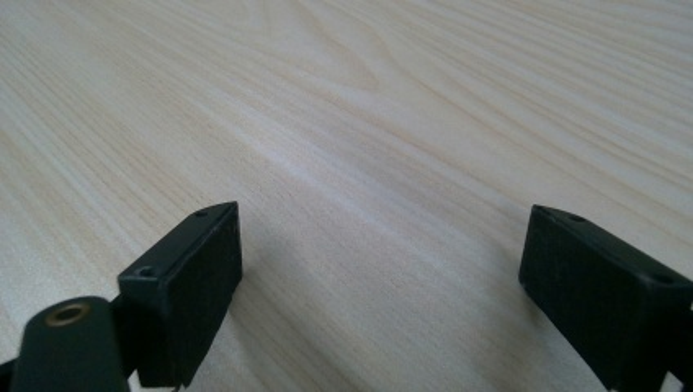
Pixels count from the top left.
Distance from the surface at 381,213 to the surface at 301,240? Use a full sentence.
The real-world distance between the surface at 301,240 and the surface at 381,213 is approximately 2.6 centimetres.
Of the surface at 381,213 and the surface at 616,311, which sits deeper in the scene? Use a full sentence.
Seen from the camera, of the surface at 381,213 and the surface at 616,311 the further one is the surface at 381,213.
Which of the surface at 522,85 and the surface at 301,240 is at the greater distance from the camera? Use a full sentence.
In this photo, of the surface at 522,85 and the surface at 301,240, the more distant one is the surface at 522,85.
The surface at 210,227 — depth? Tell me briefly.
The surface at 210,227 sits 7.4 centimetres from the camera.
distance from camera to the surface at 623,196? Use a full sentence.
In camera coordinates, the surface at 623,196 has a depth of 11.5 centimetres.
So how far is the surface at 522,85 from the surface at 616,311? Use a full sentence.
In the real scene, the surface at 522,85 and the surface at 616,311 are separated by 10.4 centimetres, point to point.
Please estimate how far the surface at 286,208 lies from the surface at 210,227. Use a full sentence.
The actual distance between the surface at 286,208 and the surface at 210,227 is close to 4.0 centimetres.
